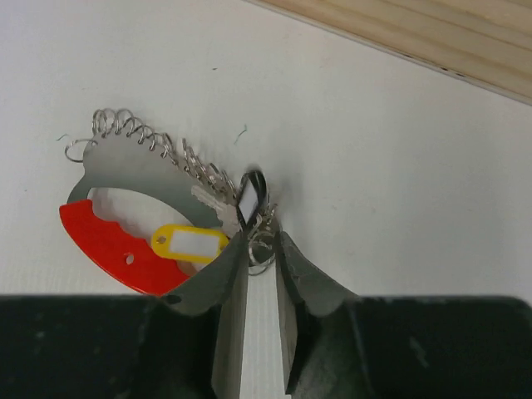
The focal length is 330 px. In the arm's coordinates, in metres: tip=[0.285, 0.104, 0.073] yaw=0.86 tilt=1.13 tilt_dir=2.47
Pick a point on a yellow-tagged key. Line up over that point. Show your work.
Yellow-tagged key: at (174, 241)
Where the gripper would land: (270, 249)
Gap right in the image ≈ -0.060 m
Gap up in the image ≈ 0.005 m
Image right, in the arm's axes = (cos(yaw), sin(yaw)) = (cos(0.86), sin(0.86)) = (0.652, 0.758)
Image up, in the arm's axes = (-sin(yaw), cos(yaw)) = (-0.758, 0.652)
Move = gap right · image right + gap up · image up = -0.060 · (0.652, 0.758) + 0.005 · (-0.758, 0.652) = (-0.043, -0.042) m
Target = tip + move = (0.285, 0.104) + (-0.043, -0.042) = (0.242, 0.062) m
Distance to move = √((-0.043)² + (-0.042)²) = 0.060 m
Lined up before moving (within 0.02 m)? 0.060 ≥ 0.02, so no
